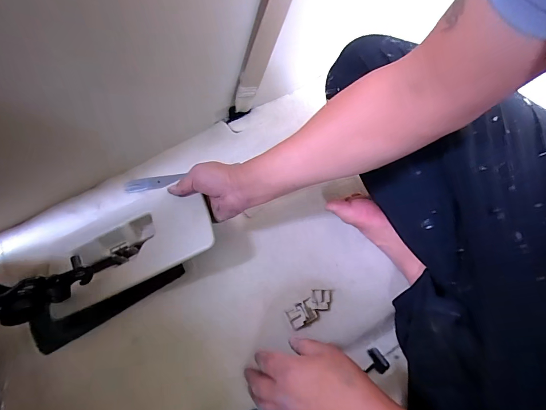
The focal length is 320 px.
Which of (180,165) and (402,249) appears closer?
(402,249)

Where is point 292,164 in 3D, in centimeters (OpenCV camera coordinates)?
(2.5, -5.3, 41.3)

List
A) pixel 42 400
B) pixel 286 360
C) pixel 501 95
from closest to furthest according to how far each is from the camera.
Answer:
pixel 501 95, pixel 286 360, pixel 42 400

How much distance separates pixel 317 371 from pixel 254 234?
0.228 metres

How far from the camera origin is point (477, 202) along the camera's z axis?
0.382 metres

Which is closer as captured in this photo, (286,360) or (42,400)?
(286,360)

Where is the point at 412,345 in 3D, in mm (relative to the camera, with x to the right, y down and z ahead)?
(189, 190, 433)

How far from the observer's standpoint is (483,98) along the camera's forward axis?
0.948 ft

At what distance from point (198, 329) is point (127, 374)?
106 millimetres

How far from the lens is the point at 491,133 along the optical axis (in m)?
0.382

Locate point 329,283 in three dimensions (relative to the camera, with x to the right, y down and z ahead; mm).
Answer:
(87, 121, 491)

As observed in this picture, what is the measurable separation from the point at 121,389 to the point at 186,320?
11.7 cm

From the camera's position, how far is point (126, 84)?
0.573m

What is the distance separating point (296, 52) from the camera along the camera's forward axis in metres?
0.600

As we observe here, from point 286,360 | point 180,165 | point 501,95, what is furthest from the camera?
point 180,165

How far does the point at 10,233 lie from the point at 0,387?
0.769 feet

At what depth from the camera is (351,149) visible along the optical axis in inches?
15.04

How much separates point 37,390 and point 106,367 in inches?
3.71

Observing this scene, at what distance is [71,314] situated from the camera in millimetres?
450

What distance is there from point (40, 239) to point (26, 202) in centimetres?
7.3

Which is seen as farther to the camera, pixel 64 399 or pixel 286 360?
pixel 64 399

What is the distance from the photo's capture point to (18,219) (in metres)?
0.544

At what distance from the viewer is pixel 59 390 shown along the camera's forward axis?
0.431 metres
